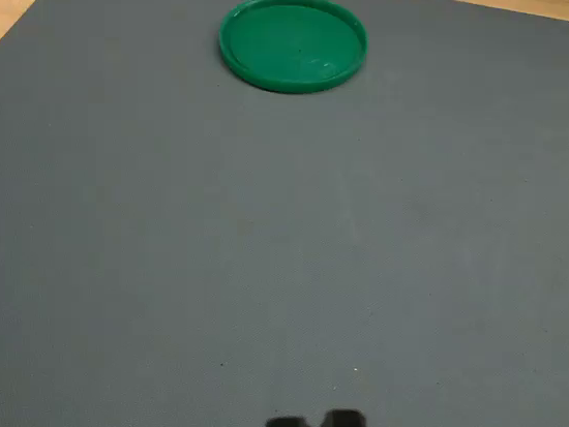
Which object has the greater depth, the spot at column 390, row 376 or the spot at column 251, row 203?
A. the spot at column 251, row 203 B. the spot at column 390, row 376
=> A.
Tell me the distance from the camera to the spot at column 274, row 391.
A. 154.4 centimeters B. 24.1 centimeters C. 83.1 centimeters D. 44.7 centimeters
=> B.
What is the Euclidean distance between the spot at column 191, row 211 and the spot at column 391, row 143?
A. 11.3 centimeters B. 24.5 centimeters C. 53.0 centimeters
=> A.
Is the spot at column 68, row 347 or the spot at column 191, row 211 the nearer one?
A. the spot at column 68, row 347 B. the spot at column 191, row 211
=> A.
Do you think the spot at column 391, row 143 or the spot at column 100, row 271 is closer to the camera?
A. the spot at column 391, row 143 B. the spot at column 100, row 271
=> B.
